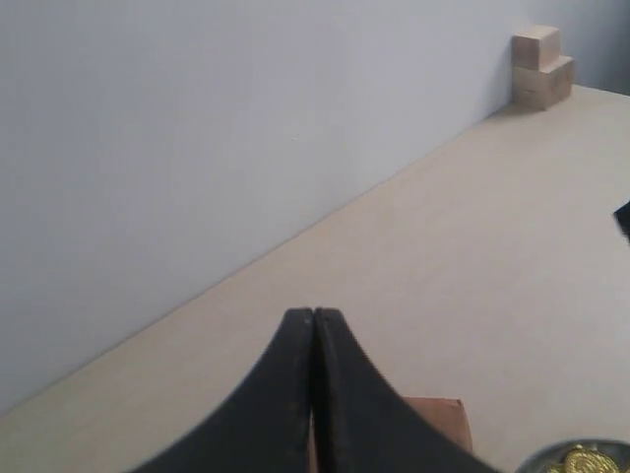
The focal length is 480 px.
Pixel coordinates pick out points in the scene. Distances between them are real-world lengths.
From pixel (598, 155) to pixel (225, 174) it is 0.601 m.
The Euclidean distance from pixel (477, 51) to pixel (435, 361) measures 0.566 m.
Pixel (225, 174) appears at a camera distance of 0.678 m.
